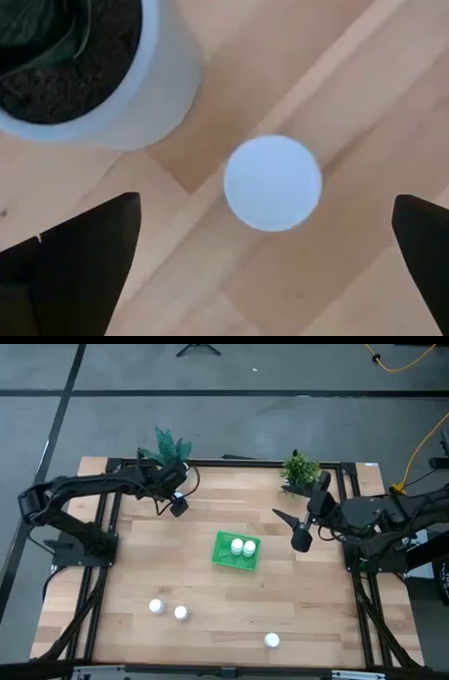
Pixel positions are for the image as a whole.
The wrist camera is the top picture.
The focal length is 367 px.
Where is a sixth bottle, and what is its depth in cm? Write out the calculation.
Position in the image: (273, 180)
Opposite edges: (224, 183), (322, 183)
Size in the image = 322 - 224 = 98 px
Real size: about 3.6 cm
Depth = focal length * real size / size in the image = 367 * 3.6 / 98 = 13.5 cm
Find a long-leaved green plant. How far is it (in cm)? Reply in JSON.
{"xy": [48, 37], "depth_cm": 12.0}
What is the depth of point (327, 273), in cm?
19.7
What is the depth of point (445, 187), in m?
0.192
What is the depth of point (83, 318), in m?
0.080
